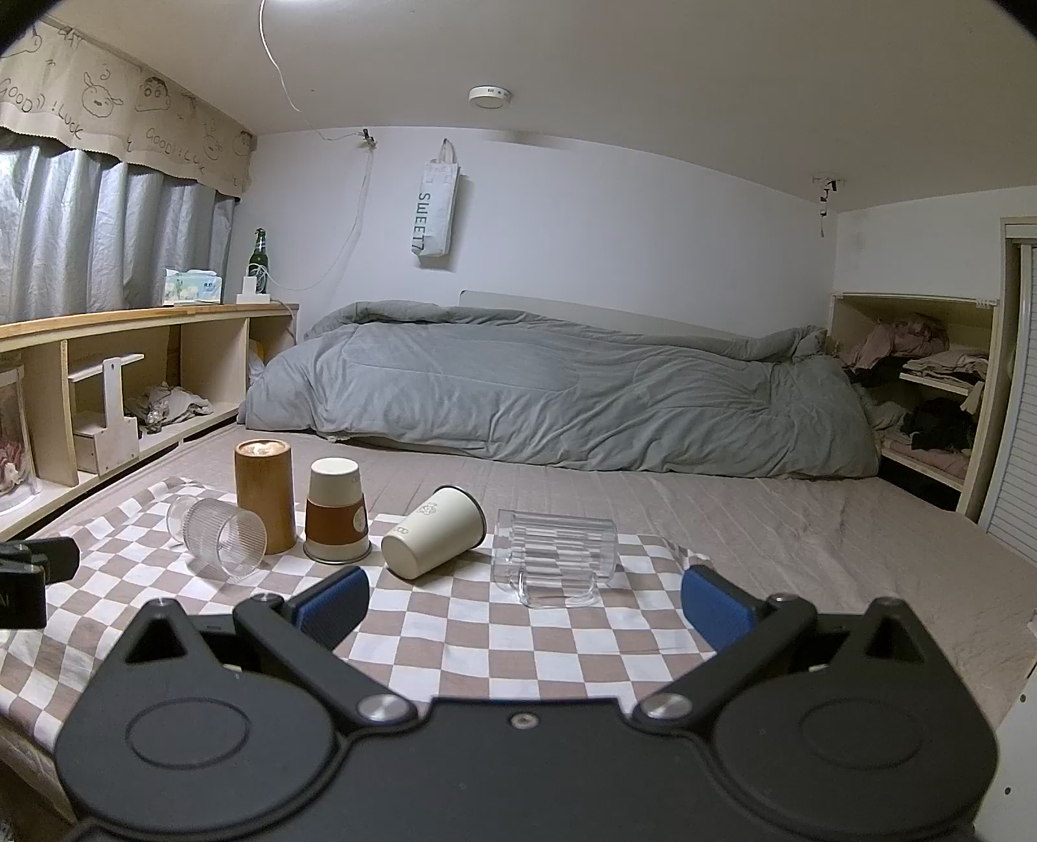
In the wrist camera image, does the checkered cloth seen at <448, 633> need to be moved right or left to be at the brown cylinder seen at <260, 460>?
left

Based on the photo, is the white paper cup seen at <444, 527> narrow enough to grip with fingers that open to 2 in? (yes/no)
No.

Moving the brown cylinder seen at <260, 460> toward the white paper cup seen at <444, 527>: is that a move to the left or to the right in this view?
right

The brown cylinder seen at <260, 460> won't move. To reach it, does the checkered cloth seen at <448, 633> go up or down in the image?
up

